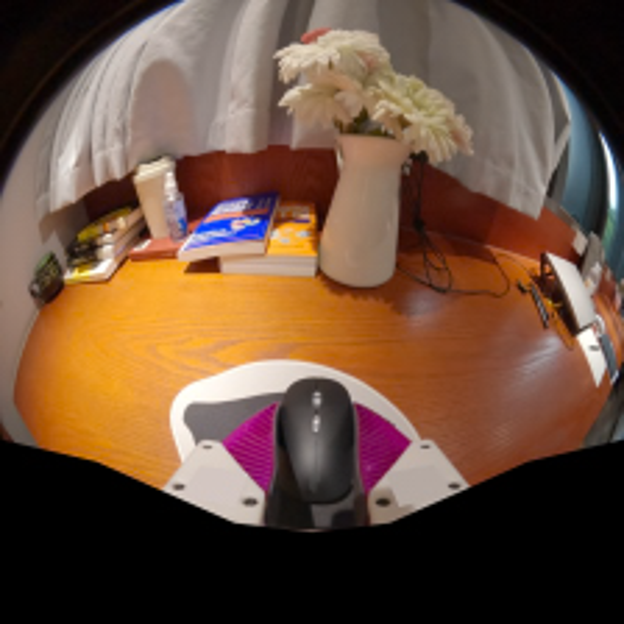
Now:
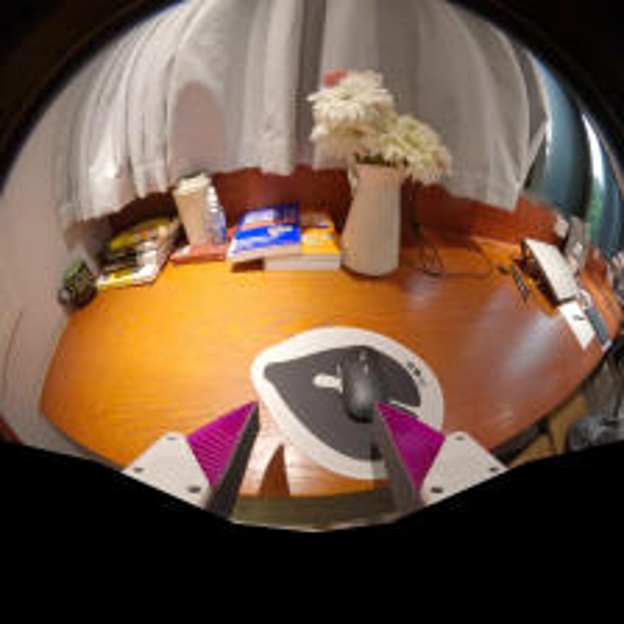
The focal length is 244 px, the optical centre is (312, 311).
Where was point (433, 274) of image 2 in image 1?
[438, 289]
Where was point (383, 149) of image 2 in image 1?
[369, 106]
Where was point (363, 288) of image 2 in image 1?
[342, 304]
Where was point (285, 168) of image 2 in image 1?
[249, 144]
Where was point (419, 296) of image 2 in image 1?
[417, 319]
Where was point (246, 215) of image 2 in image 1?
[216, 206]
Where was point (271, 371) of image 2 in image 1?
[193, 415]
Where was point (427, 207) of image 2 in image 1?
[437, 206]
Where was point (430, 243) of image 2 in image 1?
[437, 250]
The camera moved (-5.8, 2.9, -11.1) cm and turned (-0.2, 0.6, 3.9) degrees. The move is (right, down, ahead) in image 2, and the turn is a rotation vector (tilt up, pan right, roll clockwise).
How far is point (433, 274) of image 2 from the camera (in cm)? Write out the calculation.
Match in image 1: (438, 289)
Lens distortion: too large to triangulate
Depth by eye: about 48.3 cm
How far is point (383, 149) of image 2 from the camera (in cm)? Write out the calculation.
Match in image 1: (369, 106)
Lens distortion: too large to triangulate
Depth by eye: about 27.0 cm
